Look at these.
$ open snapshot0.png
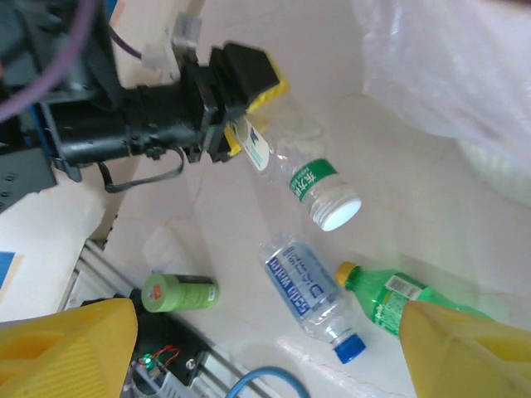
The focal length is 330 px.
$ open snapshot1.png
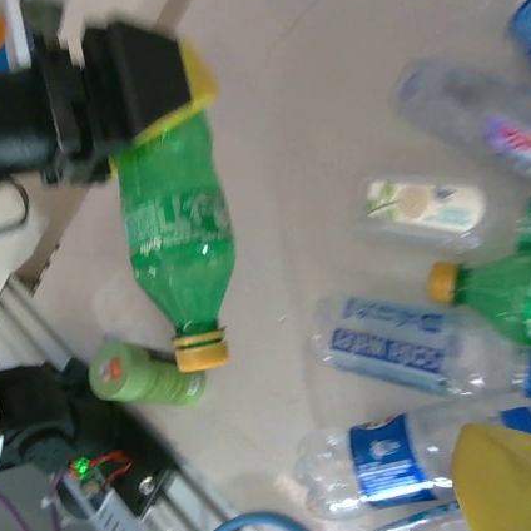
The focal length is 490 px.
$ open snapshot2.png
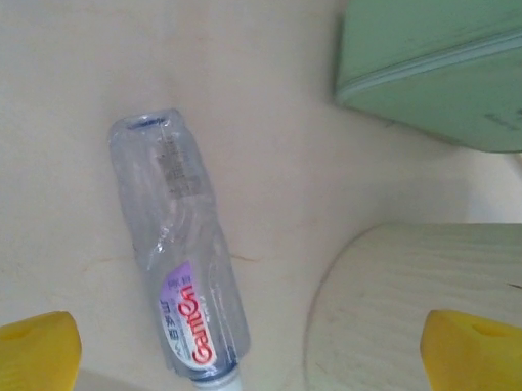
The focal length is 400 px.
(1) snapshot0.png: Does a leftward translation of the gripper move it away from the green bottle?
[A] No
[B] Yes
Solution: [B] Yes
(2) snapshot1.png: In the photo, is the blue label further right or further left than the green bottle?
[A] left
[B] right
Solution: [B] right
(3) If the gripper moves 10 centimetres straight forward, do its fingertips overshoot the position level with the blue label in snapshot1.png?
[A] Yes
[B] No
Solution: [B] No
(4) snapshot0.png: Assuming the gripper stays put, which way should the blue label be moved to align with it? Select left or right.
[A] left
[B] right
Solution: [A] left
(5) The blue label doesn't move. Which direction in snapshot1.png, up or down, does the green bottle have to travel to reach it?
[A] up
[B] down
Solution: [B] down
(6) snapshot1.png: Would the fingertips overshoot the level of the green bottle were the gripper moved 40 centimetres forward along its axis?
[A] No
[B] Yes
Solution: [B] Yes
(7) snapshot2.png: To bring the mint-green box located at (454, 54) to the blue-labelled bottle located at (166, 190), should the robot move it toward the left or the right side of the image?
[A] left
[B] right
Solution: [A] left
